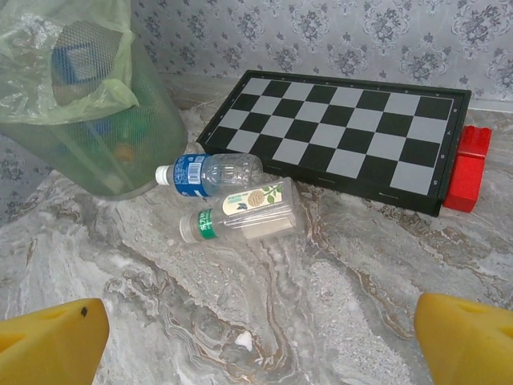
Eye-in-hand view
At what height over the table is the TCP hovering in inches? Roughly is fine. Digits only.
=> 11
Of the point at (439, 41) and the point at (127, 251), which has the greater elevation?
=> point at (439, 41)
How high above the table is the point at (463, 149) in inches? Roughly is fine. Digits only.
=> 1
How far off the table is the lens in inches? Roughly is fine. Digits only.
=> 15
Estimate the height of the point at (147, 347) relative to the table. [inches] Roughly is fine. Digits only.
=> 0
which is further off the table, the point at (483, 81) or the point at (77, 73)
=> point at (77, 73)
